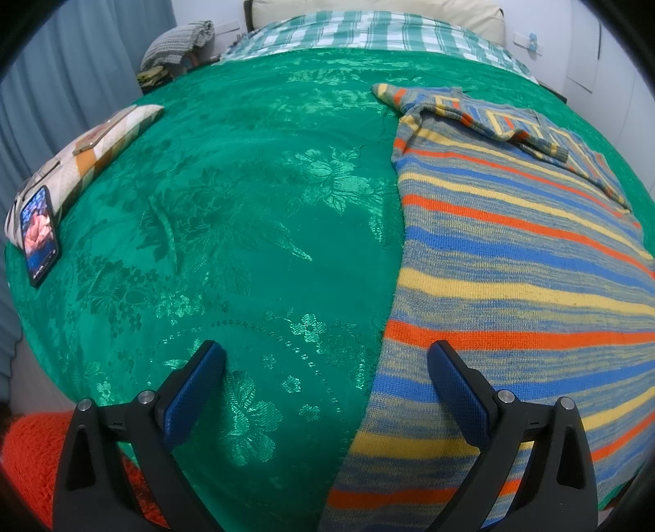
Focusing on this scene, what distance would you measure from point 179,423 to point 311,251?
0.344 feet

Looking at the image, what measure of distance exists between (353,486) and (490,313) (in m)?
0.102

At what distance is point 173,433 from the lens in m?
0.055

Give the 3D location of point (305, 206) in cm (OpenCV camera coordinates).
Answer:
(-1.1, -4.1, 15.8)

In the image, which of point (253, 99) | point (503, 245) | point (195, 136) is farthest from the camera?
point (253, 99)

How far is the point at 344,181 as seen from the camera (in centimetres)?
17.0

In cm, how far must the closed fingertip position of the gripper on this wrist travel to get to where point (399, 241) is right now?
6.8

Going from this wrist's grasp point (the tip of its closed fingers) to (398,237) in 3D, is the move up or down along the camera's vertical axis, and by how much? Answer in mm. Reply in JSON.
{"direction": "up", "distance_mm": 54}

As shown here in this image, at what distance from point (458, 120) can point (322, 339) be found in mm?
243

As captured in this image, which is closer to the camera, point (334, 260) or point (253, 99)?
point (334, 260)

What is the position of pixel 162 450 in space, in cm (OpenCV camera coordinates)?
(-4.0, 4.5, 4.2)

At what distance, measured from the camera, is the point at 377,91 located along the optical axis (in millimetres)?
259

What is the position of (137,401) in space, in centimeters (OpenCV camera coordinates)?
(-6.1, 4.3, 5.9)

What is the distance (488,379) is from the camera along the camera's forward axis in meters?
0.089

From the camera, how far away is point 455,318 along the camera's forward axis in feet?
0.354

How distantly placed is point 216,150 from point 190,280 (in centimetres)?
15.9

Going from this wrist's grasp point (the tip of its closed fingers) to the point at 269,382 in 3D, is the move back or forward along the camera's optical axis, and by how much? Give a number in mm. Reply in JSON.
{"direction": "back", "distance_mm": 30}

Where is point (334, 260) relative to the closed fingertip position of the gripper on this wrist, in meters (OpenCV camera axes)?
(0.006, -0.040, 0.002)

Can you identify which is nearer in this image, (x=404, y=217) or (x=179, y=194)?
(x=404, y=217)

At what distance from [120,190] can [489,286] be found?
1.177 feet

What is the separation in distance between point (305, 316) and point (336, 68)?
19.08 inches

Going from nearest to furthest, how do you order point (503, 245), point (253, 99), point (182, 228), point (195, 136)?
point (503, 245), point (182, 228), point (195, 136), point (253, 99)

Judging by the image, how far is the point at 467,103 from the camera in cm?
26.7

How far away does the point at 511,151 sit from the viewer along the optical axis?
0.192m

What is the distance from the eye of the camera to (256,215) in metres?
0.156

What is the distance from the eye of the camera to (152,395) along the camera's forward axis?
0.208 ft

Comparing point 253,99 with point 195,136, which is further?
point 253,99
